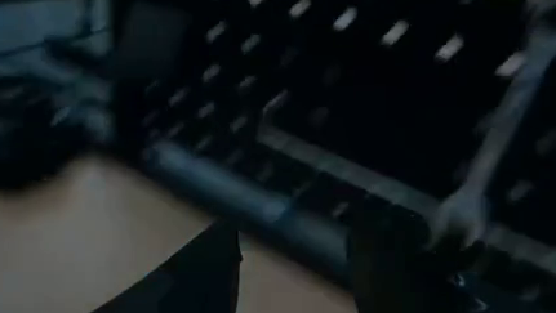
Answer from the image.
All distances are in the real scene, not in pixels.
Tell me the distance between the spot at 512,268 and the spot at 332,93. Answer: 0.165 meters
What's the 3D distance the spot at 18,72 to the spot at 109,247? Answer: 0.220 meters
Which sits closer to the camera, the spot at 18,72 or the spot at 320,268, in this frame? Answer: The spot at 320,268
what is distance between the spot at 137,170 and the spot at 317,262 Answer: 0.190 meters
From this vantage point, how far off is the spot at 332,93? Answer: 0.291 meters
